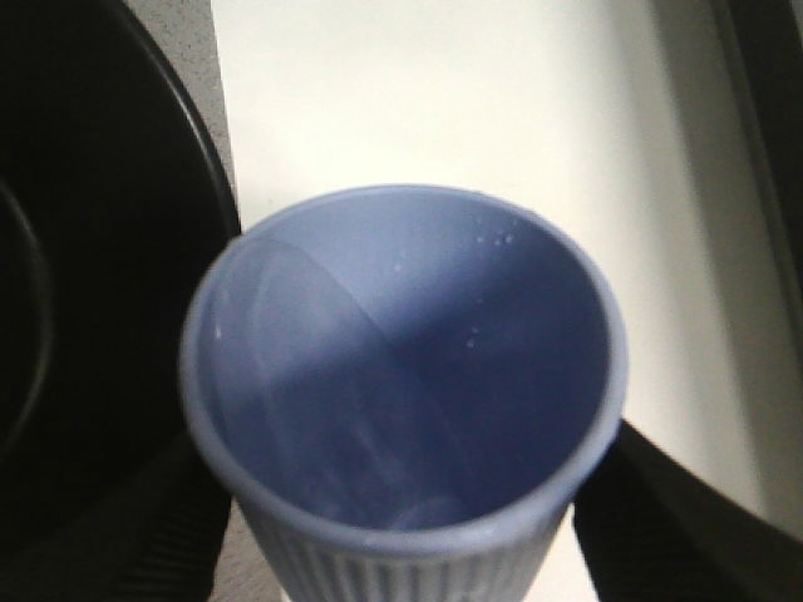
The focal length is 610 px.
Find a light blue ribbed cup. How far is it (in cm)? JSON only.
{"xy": [402, 378], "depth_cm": 16.8}
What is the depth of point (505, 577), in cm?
9.7
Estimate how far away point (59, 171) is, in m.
0.208
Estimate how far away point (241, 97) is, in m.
0.436
